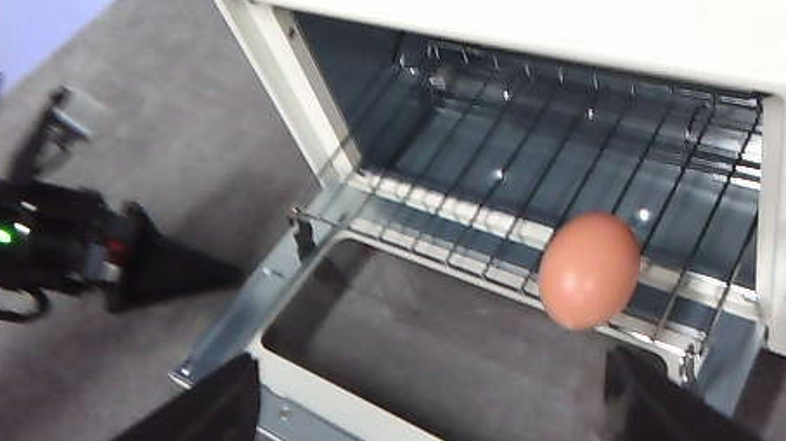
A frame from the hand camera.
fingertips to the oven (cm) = right by 2.8, up by 1.1, forward by 22.2
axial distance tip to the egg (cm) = 23.1
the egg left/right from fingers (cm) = right by 7.7
